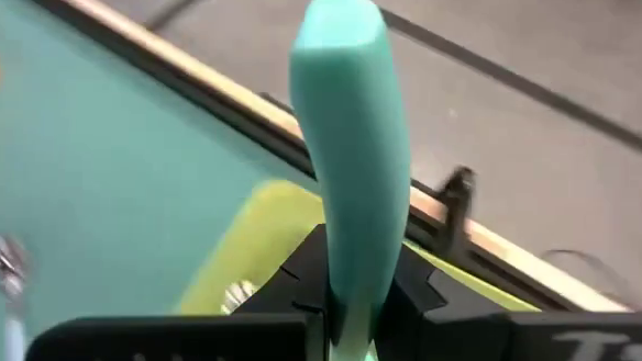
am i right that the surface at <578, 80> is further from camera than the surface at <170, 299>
yes
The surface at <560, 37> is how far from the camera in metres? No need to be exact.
about 1.5 m
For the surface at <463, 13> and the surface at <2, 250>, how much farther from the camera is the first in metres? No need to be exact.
about 1.3 m
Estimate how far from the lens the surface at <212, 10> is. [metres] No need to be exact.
about 1.5 m
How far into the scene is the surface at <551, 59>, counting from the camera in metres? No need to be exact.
about 1.5 m
